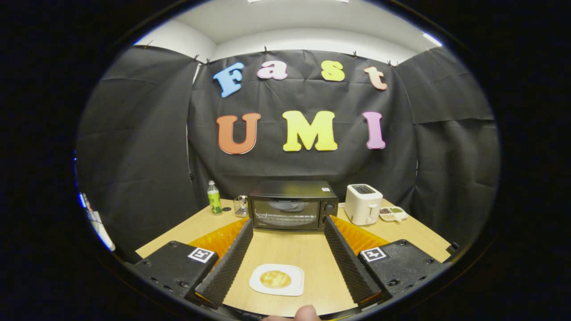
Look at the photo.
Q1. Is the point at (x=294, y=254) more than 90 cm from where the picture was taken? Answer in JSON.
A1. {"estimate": false}

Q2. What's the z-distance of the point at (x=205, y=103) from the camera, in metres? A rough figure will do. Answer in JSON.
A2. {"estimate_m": 0.89}

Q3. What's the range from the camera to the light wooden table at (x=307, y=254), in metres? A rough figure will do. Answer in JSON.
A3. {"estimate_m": 0.40}

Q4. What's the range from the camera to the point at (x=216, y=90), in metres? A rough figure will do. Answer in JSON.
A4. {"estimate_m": 0.92}

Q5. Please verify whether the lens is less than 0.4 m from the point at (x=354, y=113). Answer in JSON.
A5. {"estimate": false}

